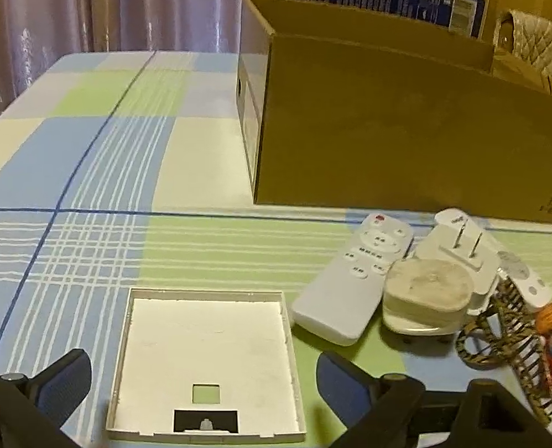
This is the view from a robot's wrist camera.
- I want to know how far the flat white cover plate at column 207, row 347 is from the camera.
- 20.1 cm
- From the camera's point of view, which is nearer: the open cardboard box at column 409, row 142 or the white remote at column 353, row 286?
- The white remote
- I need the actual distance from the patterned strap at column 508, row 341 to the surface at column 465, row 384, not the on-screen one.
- 3.6 cm
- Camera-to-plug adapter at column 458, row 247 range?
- 25.6 cm
